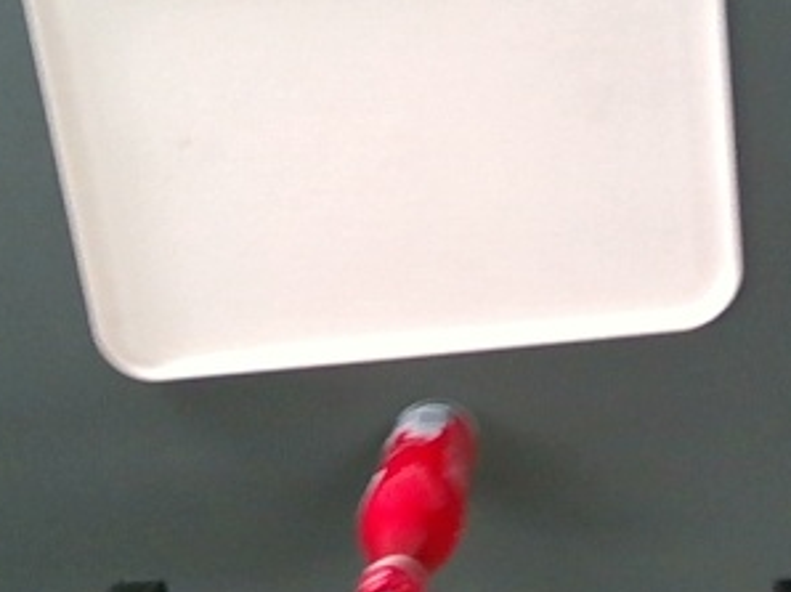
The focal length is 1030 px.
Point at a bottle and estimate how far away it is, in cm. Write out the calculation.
Location: (420, 487)
Edge pixels: (365, 499), (459, 537)
Span in the image = √((459 − 365)² + (537 − 499)²) = 101 px
Real span ≈ 5.2 cm
Distance = focal length × real span ÷ span in the image = 1030 × 5.2 ÷ 101 = 53.0 cm
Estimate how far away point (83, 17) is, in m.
0.570
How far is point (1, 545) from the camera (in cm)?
64.1
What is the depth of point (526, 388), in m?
0.618
